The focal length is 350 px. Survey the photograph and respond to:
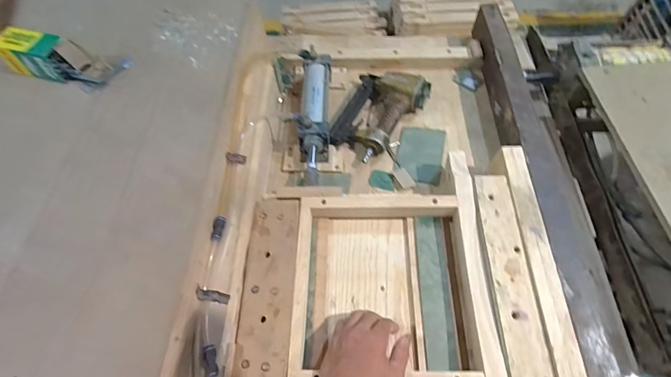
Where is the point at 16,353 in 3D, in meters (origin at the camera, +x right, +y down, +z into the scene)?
(-0.405, 0.209, 0.439)

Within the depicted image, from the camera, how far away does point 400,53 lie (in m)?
0.83

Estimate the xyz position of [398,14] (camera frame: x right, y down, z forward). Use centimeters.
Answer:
(29.2, -81.1, 160.7)

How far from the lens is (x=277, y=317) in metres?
0.52

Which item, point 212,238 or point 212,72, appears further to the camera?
point 212,72

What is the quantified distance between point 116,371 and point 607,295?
0.76m

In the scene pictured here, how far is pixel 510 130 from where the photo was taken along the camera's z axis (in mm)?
692

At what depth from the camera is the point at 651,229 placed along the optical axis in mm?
615

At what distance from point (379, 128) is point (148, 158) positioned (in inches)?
16.96

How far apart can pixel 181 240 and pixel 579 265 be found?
588 mm

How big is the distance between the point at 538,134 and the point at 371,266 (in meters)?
0.40

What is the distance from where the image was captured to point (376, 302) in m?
0.58

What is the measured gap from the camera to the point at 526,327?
500 millimetres

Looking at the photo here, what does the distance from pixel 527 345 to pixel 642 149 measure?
0.40m

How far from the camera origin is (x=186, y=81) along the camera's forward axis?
2.056ft

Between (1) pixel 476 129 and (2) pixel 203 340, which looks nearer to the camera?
(2) pixel 203 340

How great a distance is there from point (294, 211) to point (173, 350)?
0.27 m

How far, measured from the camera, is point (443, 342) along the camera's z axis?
53.3 cm

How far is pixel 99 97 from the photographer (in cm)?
60.7

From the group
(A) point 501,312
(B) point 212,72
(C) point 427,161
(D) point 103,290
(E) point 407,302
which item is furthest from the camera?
(C) point 427,161

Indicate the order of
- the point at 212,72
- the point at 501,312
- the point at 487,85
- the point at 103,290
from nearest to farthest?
1. the point at 103,290
2. the point at 501,312
3. the point at 212,72
4. the point at 487,85

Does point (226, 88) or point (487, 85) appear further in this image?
point (487, 85)

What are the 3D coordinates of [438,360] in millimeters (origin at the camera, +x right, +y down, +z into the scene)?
(156, 260, 521)
